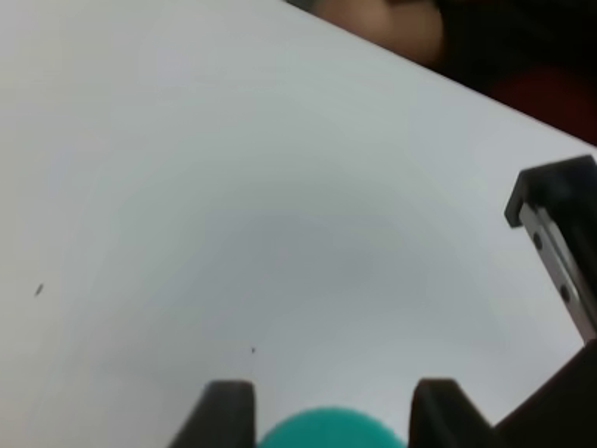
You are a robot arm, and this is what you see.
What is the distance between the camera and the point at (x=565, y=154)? 529 millimetres
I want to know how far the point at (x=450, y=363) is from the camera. 411 millimetres
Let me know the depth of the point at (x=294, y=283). 424 millimetres
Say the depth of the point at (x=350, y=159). 491 millimetres
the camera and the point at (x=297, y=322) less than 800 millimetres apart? Yes
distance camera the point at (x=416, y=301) 432 millimetres
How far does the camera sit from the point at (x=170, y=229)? 431 millimetres
